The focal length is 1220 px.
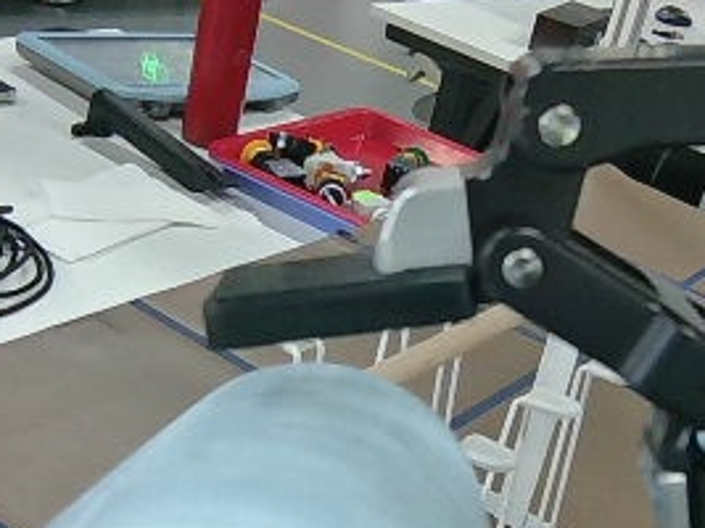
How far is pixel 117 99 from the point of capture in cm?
135.0

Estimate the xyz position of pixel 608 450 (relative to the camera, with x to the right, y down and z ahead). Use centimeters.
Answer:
(17.7, 12.9, 83.5)

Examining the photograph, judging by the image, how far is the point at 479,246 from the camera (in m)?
0.169

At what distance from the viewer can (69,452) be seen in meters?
0.705

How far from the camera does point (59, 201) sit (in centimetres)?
117.5

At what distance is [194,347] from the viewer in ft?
2.763

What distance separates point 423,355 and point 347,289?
35.9 cm

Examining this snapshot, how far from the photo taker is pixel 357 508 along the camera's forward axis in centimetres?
14.6

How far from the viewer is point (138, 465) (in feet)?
0.524

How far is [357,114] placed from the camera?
1.512 m

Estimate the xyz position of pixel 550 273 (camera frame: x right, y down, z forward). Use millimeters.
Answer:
(27, 1, 166)

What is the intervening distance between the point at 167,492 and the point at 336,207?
1105 millimetres

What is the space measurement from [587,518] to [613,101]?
62.6cm

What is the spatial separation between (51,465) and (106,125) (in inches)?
27.83

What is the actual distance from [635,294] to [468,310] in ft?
0.076

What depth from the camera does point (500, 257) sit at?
0.545 feet

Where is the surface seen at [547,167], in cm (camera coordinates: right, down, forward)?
(2.6, -1.3, 16.5)

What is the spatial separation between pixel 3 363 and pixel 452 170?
646 mm
